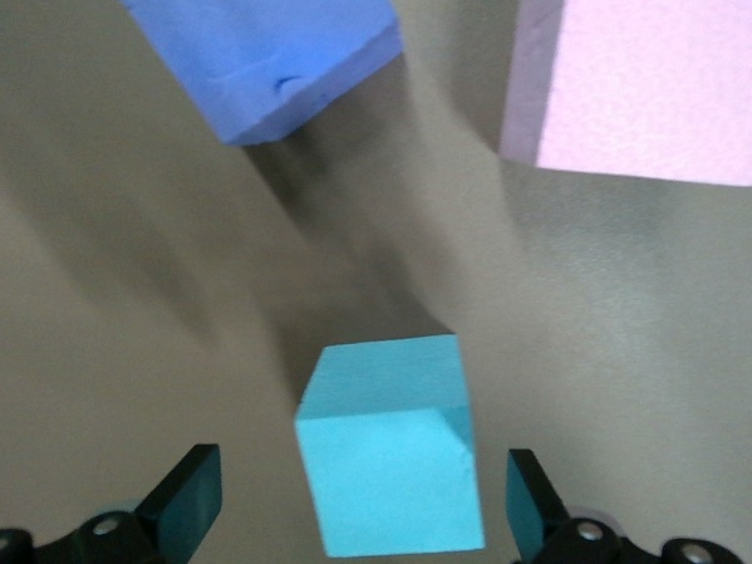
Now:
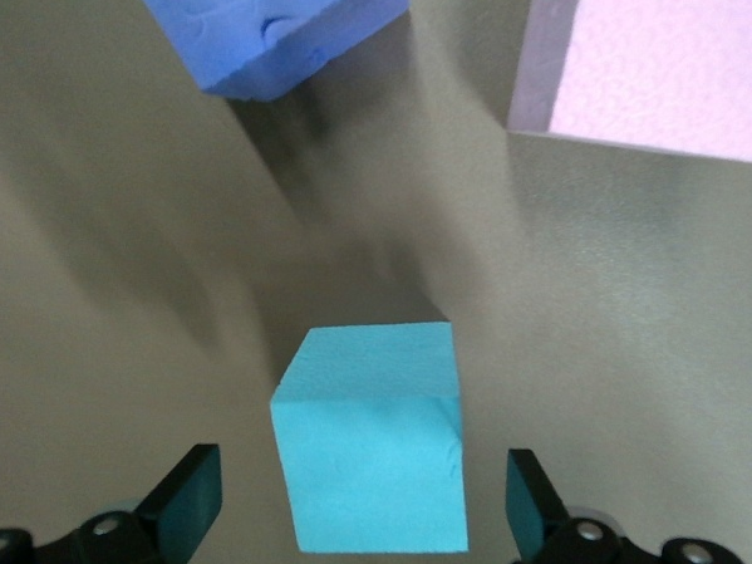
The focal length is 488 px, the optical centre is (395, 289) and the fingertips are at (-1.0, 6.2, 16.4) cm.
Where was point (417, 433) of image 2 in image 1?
[431, 441]
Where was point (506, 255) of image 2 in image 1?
[504, 270]
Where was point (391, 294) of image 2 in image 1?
[397, 310]
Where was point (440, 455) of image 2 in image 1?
[453, 460]
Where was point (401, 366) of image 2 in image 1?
[412, 378]
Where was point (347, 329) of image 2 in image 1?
[360, 346]
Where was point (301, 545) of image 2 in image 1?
[329, 551]
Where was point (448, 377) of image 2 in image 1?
[458, 388]
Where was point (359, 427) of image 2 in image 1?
[377, 438]
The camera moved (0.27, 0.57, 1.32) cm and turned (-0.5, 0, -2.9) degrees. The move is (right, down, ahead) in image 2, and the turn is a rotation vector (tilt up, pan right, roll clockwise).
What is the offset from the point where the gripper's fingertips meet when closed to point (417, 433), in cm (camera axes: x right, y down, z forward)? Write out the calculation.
In image 1: (431, 441)
Lens distortion: small
Corrected for the turn = (431, 441) rotated by (0.5, 0, 2.9) degrees = (423, 438)
Parallax in x = 423 - 417 = 6 px, too small to triangulate
Depth by eye ≈ 14.4 cm
Right of the camera = (x - centre x) · depth / focal length = (417 - 395) · 14.4 / 488 = 0.6 cm
Down from the camera = (y - centre y) · depth / focal length = (433 - 289) · 14.4 / 488 = 4.2 cm
Offset = (right, down, depth) - fingertips = (0.6, 4.2, 14.4) - (-1.0, 6.2, 16.4) = (1.6, -2.0, -2.0) cm
If I closed now, would that point be between the fingertips? no
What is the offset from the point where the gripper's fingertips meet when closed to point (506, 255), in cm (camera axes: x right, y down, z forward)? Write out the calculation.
In image 1: (504, 270)
Lens distortion: small
Corrected for the turn = (504, 270) rotated by (0.5, 0, 2.9) degrees = (505, 271)
Parallax in y = 271 - 255 = 16 px
Pixels from centre = 271 - 289 = -18 px
Depth = (focal length · move down - pixels from centre · move ahead) / parallax = (488 · 0.57 - (-18) · 1.32) / 16 = (278.16 - (-23.76)) / 16 = 301.92 / 16 = 18.9 cm
Right of the camera = (x - centre x) · depth / focal length = (506 - 395) · 18.9 / 488 = 4.3 cm
Down from the camera = (y - centre y) · depth / focal length = (255 - 289) · 18.9 / 488 = -1.3 cm
Offset = (right, down, depth) - fingertips = (4.3, -1.3, 18.9) - (-1.0, 6.2, 16.4) = (5.3, -7.5, 2.5) cm
If I closed now, would that point be between the fingertips? no
